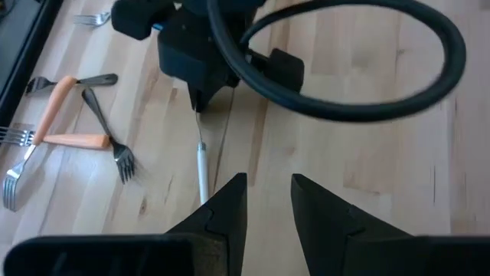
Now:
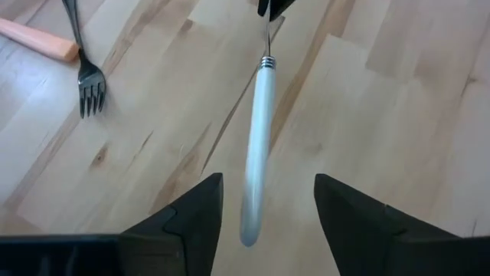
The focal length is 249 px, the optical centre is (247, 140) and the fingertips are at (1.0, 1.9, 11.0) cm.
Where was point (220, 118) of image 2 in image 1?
[214, 153]
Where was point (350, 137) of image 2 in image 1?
[314, 133]
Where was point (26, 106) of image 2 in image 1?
[89, 184]
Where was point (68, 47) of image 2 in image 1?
[102, 139]
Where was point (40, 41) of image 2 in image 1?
[84, 140]
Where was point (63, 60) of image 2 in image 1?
[101, 148]
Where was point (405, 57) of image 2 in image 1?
[340, 54]
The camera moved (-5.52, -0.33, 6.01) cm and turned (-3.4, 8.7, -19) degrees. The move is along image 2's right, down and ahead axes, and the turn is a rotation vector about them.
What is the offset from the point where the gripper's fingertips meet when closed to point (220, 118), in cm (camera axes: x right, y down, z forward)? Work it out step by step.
Match in image 1: (214, 153)
Lens distortion: small
Without the rotation = (214, 153) rotated by (3.4, -8.7, 19) degrees = (175, 120)
Parallax in x = 175 − 220 = -45 px
Pixels from centre = 175 − 247 = -72 px
Depth = (focal length × move right − pixels from centre × move ahead) / parallax = (249 × (-5.52) − (-72) × 6.01) / (-45) = (-1374.48 − (-432.72)) / (-45) = -941.76 / (-45) = 20.9 cm
Right of the camera = (x − centre x) × depth / focal length = (220 − 247) × 20.9 / 249 = -2.3 cm
Down from the camera = (y − centre y) × depth / focal length = (118 − 140) × 20.9 / 249 = -1.8 cm
From the fingertips = (right, down, depth) − fingertips = (-2.3, -1.8, 20.9) − (1.0, 1.9, 11.0) = (-3.3, -3.7, 9.9) cm
If I closed now, would that point be between the fingertips? no
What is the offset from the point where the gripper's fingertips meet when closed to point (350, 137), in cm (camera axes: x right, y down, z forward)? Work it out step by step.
Match in image 1: (314, 133)
Lens distortion: small
Without the rotation = (314, 133) rotated by (3.4, -8.7, 19) degrees = (277, 134)
Parallax in x = 277 − 350 = -73 px
Pixels from centre = 277 − 247 = 30 px
Depth = (focal length × move right − pixels from centre × move ahead) / parallax = (249 × (-5.52) − 30 × 6.01) / (-73) = (-1374.48 − 180.3) / (-73) = -1554.78 / (-73) = 21.3 cm
Right of the camera = (x − centre x) × depth / focal length = (350 − 247) × 21.3 / 249 = 8.8 cm
Down from the camera = (y − centre y) × depth / focal length = (137 − 140) × 21.3 / 249 = -0.3 cm
From the fingertips = (right, down, depth) − fingertips = (8.8, -0.3, 21.3) − (1.0, 1.9, 11.0) = (7.8, -2.2, 10.3) cm
If I closed now, would that point be between the fingertips? no
